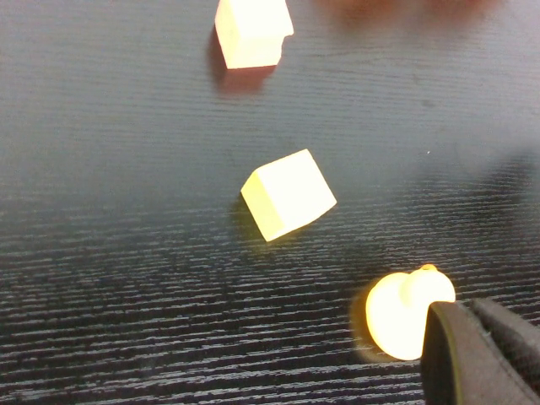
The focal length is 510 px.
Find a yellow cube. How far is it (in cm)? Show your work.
Location: (285, 193)
Opposite edges: (250, 212), (321, 176)
Size in the image = √((321 − 250)² + (212 − 176)²) = 80 px
Actual size ≈ 4.9 cm
Depth = focal length × actual size / size in the image = 510 × 4.9 / 80 = 31.2 cm
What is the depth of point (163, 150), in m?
0.314
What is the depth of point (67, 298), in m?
0.268
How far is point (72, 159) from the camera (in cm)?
29.6
